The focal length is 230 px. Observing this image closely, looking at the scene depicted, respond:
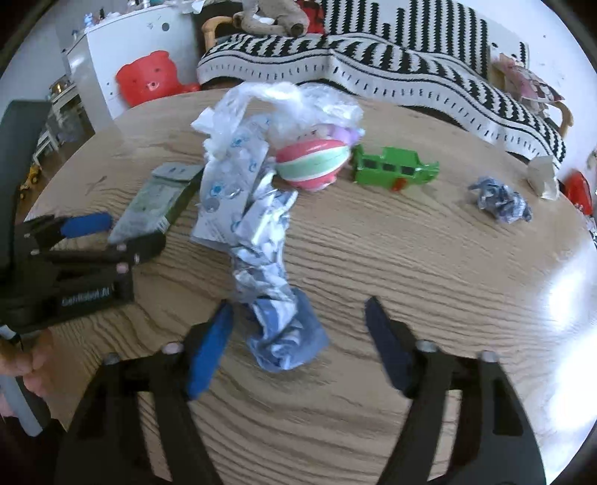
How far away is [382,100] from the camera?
638 millimetres

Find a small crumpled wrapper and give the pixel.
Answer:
(500, 202)

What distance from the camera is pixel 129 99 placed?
0.73 meters

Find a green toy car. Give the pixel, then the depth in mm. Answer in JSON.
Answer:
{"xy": [396, 168], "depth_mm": 160}

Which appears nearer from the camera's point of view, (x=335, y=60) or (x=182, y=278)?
(x=182, y=278)

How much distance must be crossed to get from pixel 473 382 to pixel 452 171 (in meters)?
0.23

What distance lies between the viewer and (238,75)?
0.73 m

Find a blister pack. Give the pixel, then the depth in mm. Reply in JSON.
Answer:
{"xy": [227, 194], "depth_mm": 140}

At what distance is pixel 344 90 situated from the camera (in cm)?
65.2

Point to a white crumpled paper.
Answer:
(541,175)

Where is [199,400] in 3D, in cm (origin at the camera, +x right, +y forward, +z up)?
(-5.6, 9.7, -8.7)

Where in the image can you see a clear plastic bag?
[283,101]

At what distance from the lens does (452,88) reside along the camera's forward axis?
0.50m

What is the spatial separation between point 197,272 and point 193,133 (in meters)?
0.21

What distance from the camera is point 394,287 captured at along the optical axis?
0.13 m

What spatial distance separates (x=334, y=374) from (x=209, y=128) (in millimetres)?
211

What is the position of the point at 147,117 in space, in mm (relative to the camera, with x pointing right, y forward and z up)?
(-295, 320, 246)

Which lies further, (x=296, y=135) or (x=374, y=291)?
(x=296, y=135)

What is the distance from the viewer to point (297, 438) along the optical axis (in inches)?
3.43

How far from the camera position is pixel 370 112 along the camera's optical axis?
27.0cm

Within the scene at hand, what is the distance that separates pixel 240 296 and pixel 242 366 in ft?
0.13

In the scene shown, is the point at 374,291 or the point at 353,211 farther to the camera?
the point at 353,211
